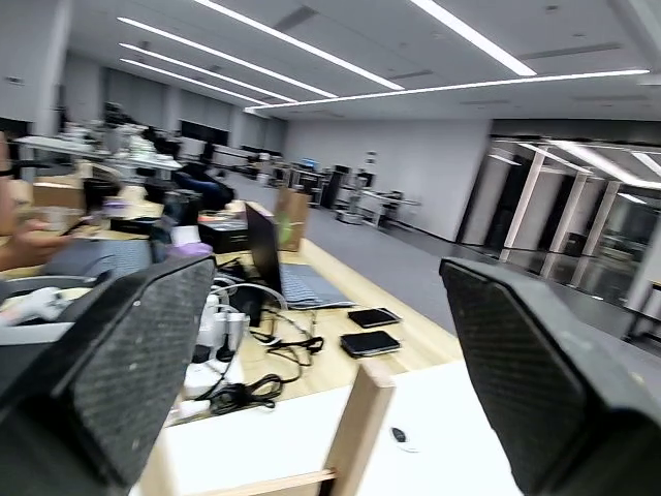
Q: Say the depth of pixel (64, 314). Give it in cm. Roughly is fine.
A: 46 centimeters.
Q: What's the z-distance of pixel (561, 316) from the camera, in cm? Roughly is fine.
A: 6 centimeters.
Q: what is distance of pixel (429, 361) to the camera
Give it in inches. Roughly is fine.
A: 30 inches.
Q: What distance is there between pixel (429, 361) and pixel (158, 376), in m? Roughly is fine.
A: 0.79 meters.
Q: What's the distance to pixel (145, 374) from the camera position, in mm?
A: 64 millimeters.
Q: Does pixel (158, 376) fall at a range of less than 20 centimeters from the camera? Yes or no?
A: Yes.
